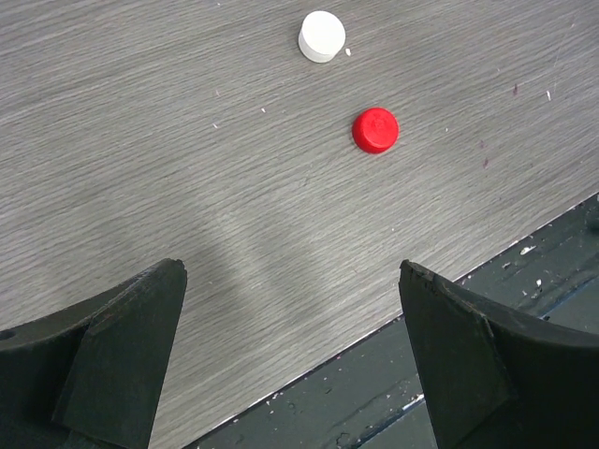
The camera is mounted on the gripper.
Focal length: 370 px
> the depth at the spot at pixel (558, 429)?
About 2.4 in
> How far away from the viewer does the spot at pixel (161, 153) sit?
About 9.1 in
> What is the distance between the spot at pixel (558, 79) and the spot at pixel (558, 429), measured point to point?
About 14.0 in
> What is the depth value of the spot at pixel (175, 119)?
About 9.2 in
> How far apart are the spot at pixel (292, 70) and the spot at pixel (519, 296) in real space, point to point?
About 9.7 in
